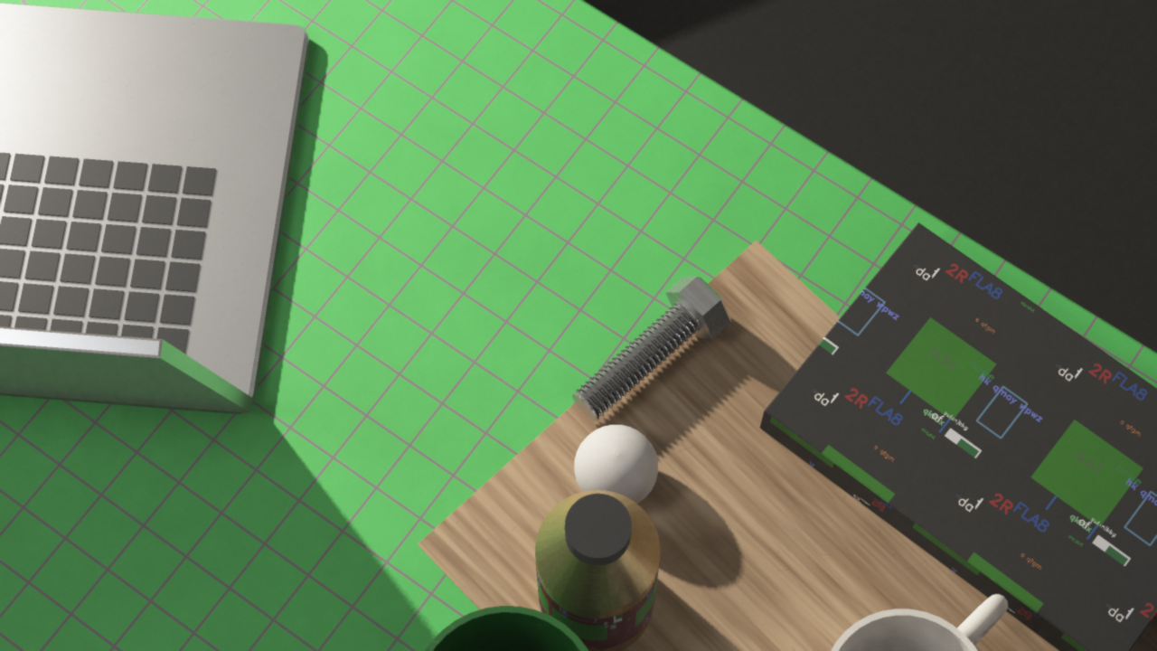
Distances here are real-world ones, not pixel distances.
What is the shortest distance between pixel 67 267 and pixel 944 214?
1072mm

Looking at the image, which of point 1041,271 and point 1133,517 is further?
point 1041,271

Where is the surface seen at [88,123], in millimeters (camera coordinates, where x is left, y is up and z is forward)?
(271, 111, 1118)

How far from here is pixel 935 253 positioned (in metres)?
1.068

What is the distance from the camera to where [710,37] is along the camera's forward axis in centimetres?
202.6

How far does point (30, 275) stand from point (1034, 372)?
53.2cm

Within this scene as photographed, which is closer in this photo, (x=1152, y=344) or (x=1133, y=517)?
(x=1133, y=517)

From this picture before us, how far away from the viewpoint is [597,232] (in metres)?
1.106

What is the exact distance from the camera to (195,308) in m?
1.077

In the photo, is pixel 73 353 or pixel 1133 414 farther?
pixel 1133 414

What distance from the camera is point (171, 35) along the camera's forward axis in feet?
3.737

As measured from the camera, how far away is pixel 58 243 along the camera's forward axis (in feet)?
3.577

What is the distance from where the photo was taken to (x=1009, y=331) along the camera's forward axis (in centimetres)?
105.2

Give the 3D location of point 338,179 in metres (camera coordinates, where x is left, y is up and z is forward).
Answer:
(0.132, 0.081, 1.118)

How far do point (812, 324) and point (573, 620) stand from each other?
22.8cm

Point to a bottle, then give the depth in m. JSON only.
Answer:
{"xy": [598, 568], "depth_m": 0.916}

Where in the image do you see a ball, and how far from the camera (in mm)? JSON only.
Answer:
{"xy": [616, 462], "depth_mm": 1011}

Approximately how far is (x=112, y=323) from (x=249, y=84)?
6.17 inches

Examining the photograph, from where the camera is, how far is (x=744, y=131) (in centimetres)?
112.9
